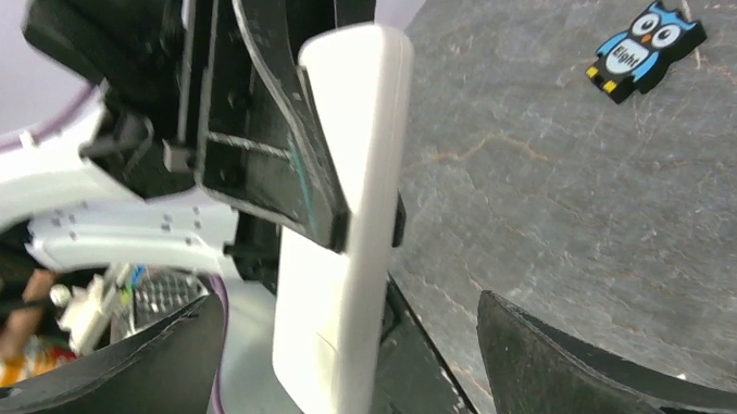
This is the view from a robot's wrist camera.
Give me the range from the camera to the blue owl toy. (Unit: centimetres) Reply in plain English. It's about 34.0 cm away.
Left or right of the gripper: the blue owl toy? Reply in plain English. Going by the photo, right.
